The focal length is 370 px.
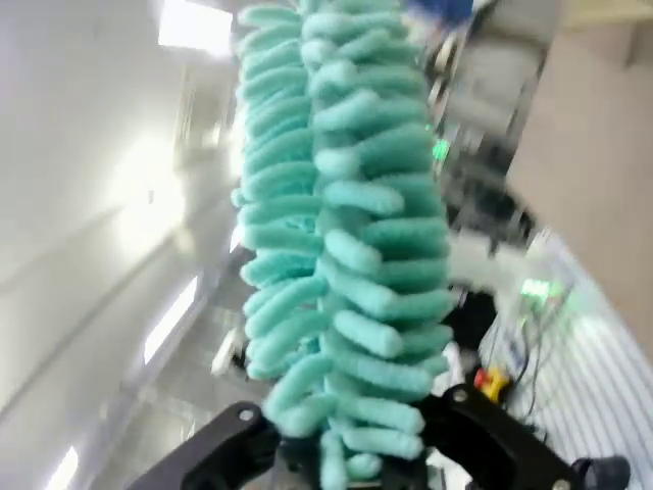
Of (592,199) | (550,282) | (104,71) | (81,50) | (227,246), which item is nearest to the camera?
(592,199)

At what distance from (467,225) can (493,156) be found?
644 mm

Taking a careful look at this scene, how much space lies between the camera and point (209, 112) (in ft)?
9.08

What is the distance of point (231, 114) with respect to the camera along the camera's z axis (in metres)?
3.19

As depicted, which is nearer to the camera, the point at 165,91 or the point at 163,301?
the point at 165,91

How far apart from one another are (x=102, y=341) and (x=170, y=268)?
3.132 ft

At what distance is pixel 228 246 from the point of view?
4115 mm

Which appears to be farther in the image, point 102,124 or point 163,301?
point 163,301

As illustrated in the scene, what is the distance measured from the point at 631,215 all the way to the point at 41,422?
261.6 cm

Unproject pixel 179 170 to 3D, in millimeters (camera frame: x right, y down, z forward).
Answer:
(-1127, -619, 2587)

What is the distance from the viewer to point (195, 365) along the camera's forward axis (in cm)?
301.8

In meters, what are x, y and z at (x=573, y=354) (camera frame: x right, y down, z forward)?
(0.544, 0.225, 0.657)

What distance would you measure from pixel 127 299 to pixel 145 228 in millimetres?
527

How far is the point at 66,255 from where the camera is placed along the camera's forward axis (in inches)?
63.15

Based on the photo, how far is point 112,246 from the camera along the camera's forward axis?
2022 millimetres

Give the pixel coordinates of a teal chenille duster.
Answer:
(347, 246)

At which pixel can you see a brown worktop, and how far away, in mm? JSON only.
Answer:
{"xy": [602, 184], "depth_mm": 515}

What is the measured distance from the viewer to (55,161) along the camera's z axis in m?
1.34

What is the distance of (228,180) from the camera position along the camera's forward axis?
3610 millimetres
